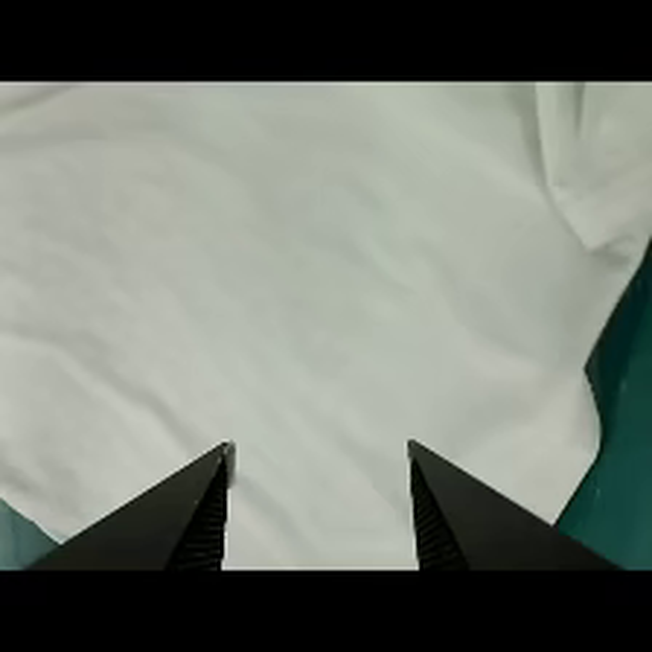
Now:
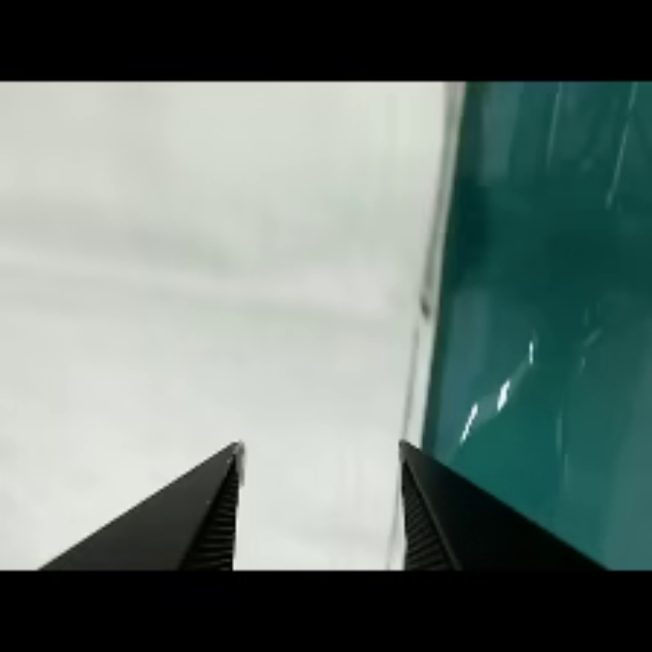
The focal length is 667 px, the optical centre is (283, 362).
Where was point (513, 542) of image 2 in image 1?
on the gripper
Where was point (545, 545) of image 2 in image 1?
on the gripper
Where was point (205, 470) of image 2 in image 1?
on the gripper
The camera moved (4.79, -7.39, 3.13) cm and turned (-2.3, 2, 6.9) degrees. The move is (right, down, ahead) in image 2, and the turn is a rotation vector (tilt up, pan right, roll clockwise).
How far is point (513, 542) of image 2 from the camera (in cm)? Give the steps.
In image 1: it moves with the camera, so can't triangulate
Depth ≈ 11.1 cm
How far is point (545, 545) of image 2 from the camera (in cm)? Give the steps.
In image 1: it moves with the camera, so can't triangulate
Depth ≈ 11.0 cm
